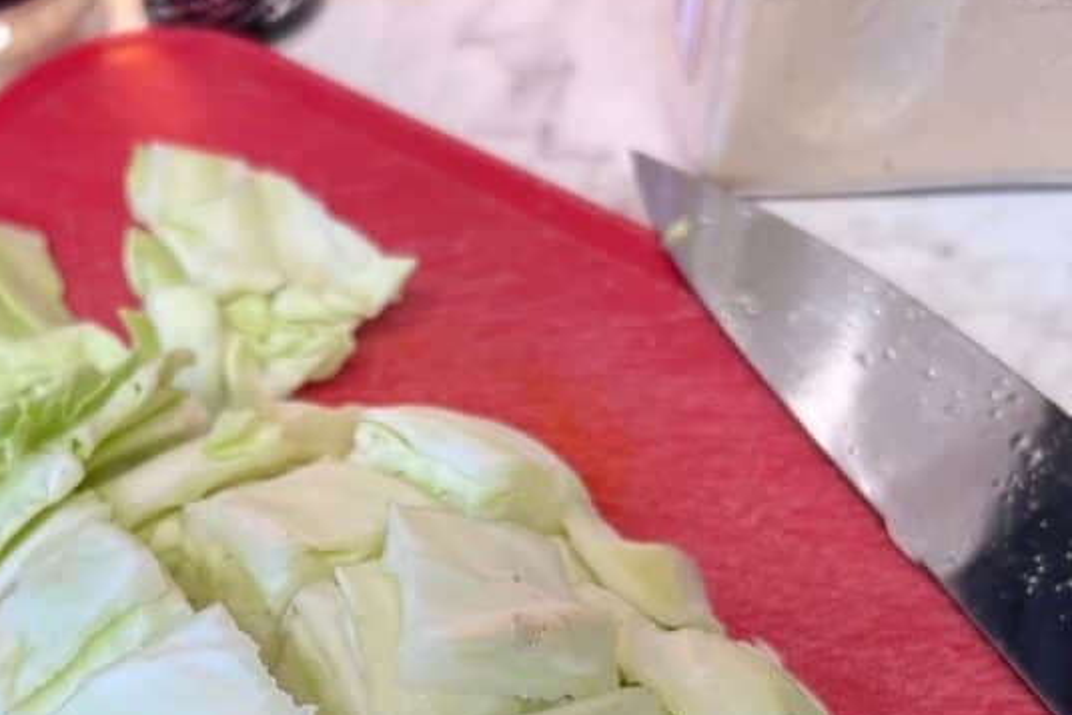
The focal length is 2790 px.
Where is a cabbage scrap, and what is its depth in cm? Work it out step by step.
Position in the image: (247, 275)
Edge pixels: (127, 181), (351, 351)
Apparent size = √((351 - 127)² + (351 - 181)²) = 281 px
Physical size ≈ 5.3 cm
Distance from the camera = focal length × physical size / apparent size = 2790 × 5.3 / 281 = 52.6 cm
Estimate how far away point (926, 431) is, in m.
0.49
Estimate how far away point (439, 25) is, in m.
0.57
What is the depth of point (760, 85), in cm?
50.7
